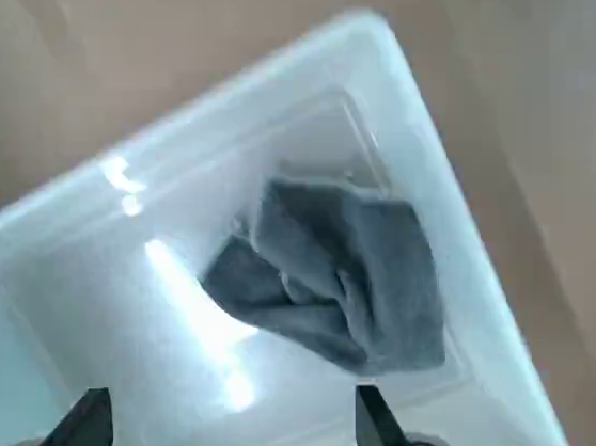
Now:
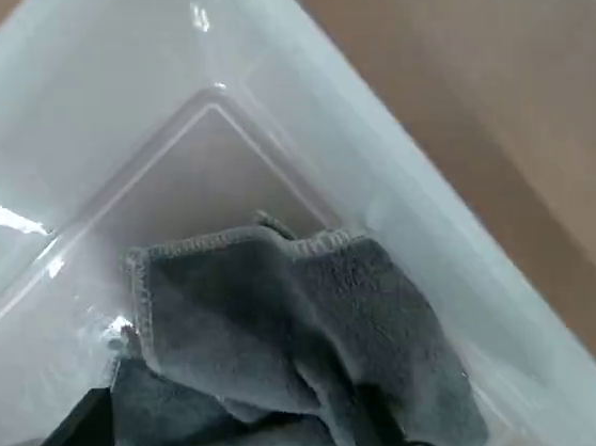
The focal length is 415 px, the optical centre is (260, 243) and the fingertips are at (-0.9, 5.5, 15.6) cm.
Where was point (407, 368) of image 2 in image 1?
[405, 286]
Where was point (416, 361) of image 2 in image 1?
[410, 287]
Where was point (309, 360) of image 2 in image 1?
[348, 268]
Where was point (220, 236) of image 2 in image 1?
[320, 180]
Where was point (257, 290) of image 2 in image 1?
[332, 216]
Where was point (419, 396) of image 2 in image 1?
[406, 304]
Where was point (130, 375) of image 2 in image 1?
[233, 250]
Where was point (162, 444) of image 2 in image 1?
[238, 300]
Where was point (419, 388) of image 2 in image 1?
[408, 299]
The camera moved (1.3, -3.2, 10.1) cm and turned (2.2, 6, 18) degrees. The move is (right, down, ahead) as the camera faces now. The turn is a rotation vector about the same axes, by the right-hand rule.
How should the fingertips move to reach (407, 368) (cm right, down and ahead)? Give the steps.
In image 1: (405, 286)
Lens distortion: small
Without the rotation = (405, 286) rotated by (-2.2, -6, -18) degrees = (367, 261)
Disparity in y = 261 - 368 = -107 px
Pixels from centre = 261 - 243 = 18 px
Depth = (focal length × move down - pixels from centre × move ahead) / disparity = (415 × (-3.2) - 18 × 10.1) / (-107) = (-1328 - 181.8) / (-107) = -1509.8 / (-107) = 14.1 cm
Right of the camera = (x - centre x) × depth / focal length = (407 - 260) × 14.1 / 415 = 5.0 cm
Down from the camera = (y - centre y) × depth / focal length = (368 - 243) × 14.1 / 415 = 4.2 cm
Offset = (right, down, depth) - fingertips = (5.0, 4.2, 14.1) - (-0.9, 5.5, 15.6) = (5.9, -1.3, -1.5) cm
Is that point where the fingertips would close? no
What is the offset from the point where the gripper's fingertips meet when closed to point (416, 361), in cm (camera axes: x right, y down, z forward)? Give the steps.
In image 1: (410, 287)
Lens distortion: small
Without the rotation = (410, 287) rotated by (-2.2, -6, -18) degrees = (372, 261)
Disparity in y = 261 - 361 = -100 px
Pixels from centre = 261 - 243 = 18 px
Depth = (focal length × move down - pixels from centre × move ahead) / disparity = (415 × (-3.2) - 18 × 10.1) / (-100) = (-1328 - 181.8) / (-100) = -1509.8 / (-100) = 15.1 cm
Right of the camera = (x - centre x) × depth / focal length = (416 - 260) × 15.1 / 415 = 5.7 cm
Down from the camera = (y - centre y) × depth / focal length = (361 - 243) × 15.1 / 415 = 4.3 cm
Offset = (right, down, depth) - fingertips = (5.7, 4.3, 15.1) - (-0.9, 5.5, 15.6) = (6.6, -1.2, -0.5) cm
Is that point where the fingertips would close? no
